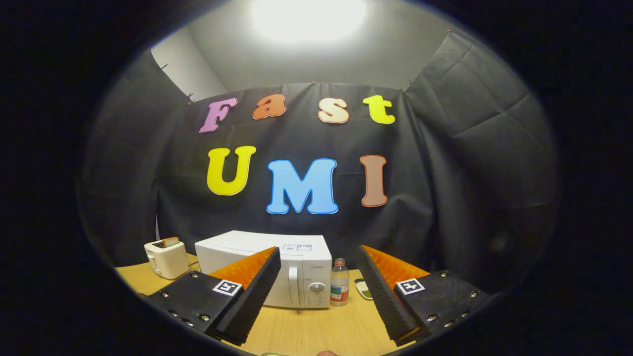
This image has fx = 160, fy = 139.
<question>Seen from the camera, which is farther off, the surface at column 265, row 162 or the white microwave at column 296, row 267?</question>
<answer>The surface at column 265, row 162.</answer>
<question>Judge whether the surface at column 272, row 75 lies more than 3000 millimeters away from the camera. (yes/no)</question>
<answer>No.</answer>
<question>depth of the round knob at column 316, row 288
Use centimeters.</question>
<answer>33.7 centimeters.</answer>
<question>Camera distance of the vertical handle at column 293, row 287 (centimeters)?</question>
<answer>33.1 centimeters.</answer>
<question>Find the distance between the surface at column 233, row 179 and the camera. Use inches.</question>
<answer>30.4 inches.</answer>
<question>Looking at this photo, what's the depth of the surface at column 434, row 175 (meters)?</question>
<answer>0.664 meters.</answer>
